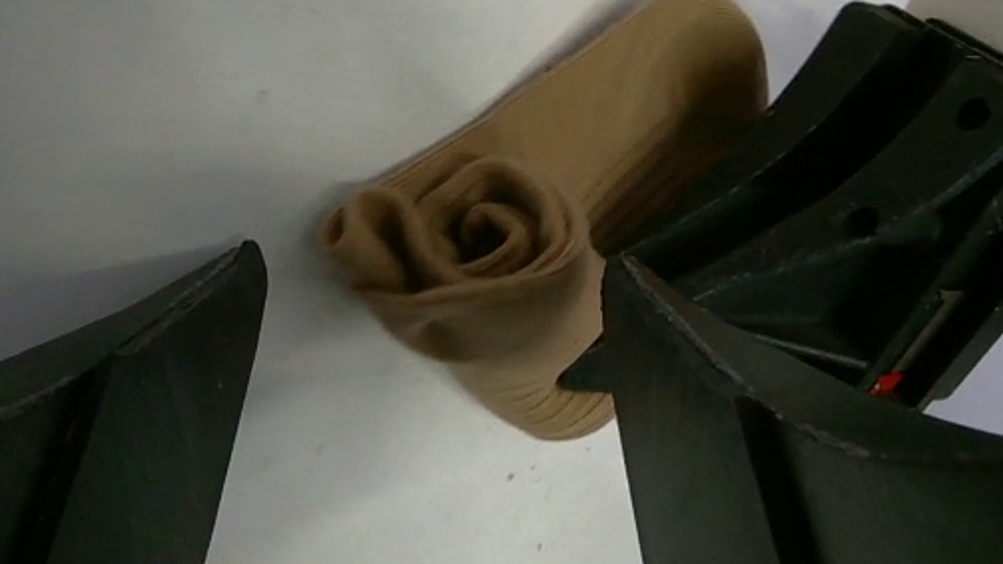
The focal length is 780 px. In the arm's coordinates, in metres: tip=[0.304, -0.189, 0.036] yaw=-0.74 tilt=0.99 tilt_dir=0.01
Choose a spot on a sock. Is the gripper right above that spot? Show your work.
Sock: at (473, 250)
Going straight down, the gripper lands at: (369, 247)
Gap right in the picture: about 0.029 m
Gap up in the picture: about -0.008 m
Picture right, in the arm's axes = (cos(yaw), sin(yaw)) = (cos(-0.74), sin(-0.74)) = (0.738, -0.674)
Picture up, in the arm's axes = (-sin(yaw), cos(yaw)) = (0.674, 0.738)
Move = gap right * picture right + gap up * picture up = 0.029 * (0.738, -0.674) + (-0.008) * (0.674, 0.738) = (0.016, -0.025) m
Target = tip + move = (0.304, -0.189) + (0.016, -0.025) = (0.320, -0.214) m
Distance to move = sqrt(0.016^2 + (-0.025)^2) = 0.030 m
Lined up (within 0.02 m)? 0.030 >= 0.02, so no
